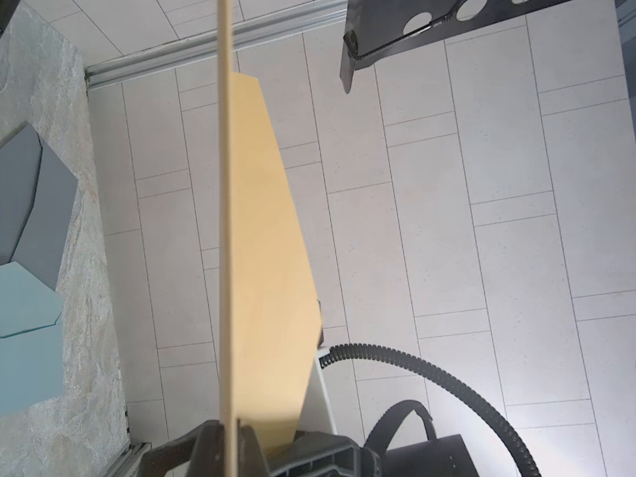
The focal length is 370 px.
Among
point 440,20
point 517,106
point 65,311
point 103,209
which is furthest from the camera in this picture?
point 517,106

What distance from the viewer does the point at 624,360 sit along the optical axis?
2.456ft

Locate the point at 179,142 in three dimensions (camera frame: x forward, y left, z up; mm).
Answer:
(691, 282, 182)

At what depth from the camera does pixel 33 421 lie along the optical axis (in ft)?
1.290

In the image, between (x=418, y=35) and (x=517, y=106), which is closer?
(x=418, y=35)

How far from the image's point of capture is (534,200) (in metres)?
0.737

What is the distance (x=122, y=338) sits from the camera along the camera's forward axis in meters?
0.688

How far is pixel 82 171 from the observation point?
1.848ft

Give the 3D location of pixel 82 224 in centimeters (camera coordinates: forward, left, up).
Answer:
(54.9, 40.1, 2.1)

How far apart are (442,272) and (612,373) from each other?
0.998 feet

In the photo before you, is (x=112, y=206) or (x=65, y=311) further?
(x=112, y=206)

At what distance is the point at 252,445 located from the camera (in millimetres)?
82

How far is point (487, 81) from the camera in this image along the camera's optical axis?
0.729 m

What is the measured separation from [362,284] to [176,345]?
383 mm

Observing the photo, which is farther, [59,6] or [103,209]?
[103,209]

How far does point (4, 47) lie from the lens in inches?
16.19

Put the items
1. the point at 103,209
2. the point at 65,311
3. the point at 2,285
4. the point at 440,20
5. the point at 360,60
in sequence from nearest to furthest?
the point at 360,60 < the point at 440,20 < the point at 2,285 < the point at 65,311 < the point at 103,209

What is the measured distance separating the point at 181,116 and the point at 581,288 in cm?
77.2

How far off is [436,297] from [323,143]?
1.097ft

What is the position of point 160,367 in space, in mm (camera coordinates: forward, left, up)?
(696, 323, -249)

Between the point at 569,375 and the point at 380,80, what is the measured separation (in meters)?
0.578

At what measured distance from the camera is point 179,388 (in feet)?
2.297

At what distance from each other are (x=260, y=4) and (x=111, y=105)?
350mm
